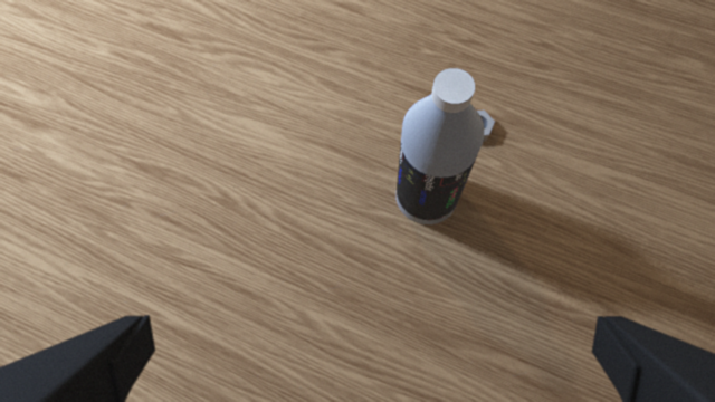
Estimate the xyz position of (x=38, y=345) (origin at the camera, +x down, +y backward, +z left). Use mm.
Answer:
(150, -537, 331)

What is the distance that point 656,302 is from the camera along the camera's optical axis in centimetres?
53.2

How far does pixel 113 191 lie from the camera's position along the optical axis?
23.49 inches

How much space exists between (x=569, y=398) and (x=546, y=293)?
0.336ft

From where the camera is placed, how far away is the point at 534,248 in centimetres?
55.6

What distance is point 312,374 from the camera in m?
0.518

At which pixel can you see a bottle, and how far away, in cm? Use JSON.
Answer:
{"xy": [438, 149], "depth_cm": 41.7}

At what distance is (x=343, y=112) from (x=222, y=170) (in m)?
0.158

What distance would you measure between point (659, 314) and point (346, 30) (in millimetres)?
485

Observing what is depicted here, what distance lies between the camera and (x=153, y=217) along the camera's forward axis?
0.584m

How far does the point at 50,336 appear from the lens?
540 mm

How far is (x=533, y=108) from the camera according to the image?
617 mm

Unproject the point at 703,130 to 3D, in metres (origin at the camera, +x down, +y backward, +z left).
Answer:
(-0.082, -0.600, -0.400)

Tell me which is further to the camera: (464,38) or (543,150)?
(464,38)

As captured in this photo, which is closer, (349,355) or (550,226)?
(349,355)

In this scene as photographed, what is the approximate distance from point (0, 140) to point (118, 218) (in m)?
0.192

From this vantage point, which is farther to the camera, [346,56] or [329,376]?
[346,56]

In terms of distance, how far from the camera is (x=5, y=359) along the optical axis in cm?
53.3
